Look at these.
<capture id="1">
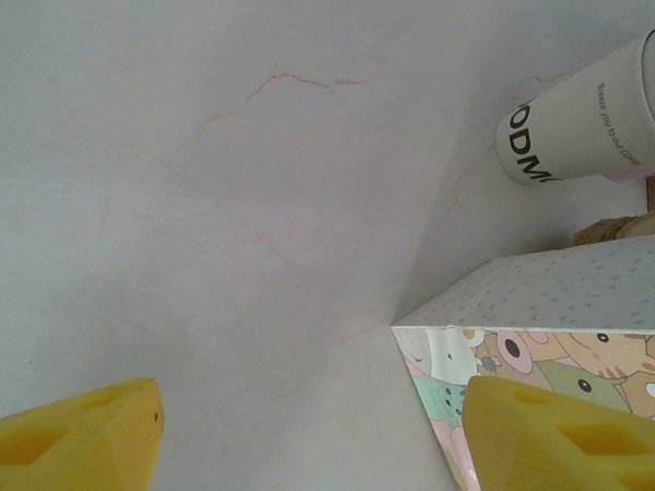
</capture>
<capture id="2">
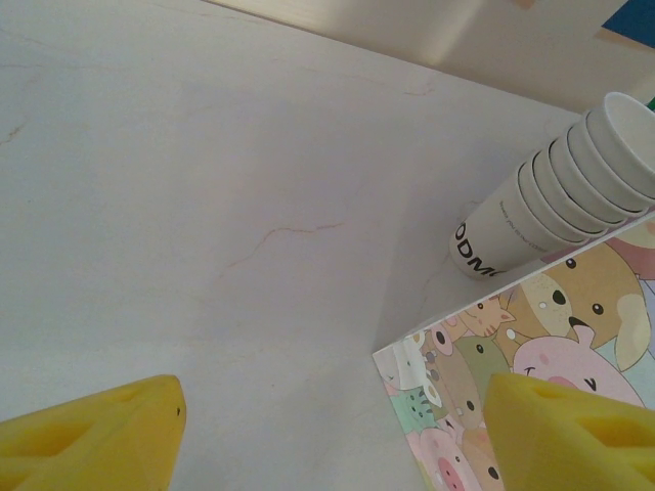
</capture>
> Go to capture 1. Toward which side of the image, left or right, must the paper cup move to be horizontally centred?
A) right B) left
B
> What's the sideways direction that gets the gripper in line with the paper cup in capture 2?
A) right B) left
A
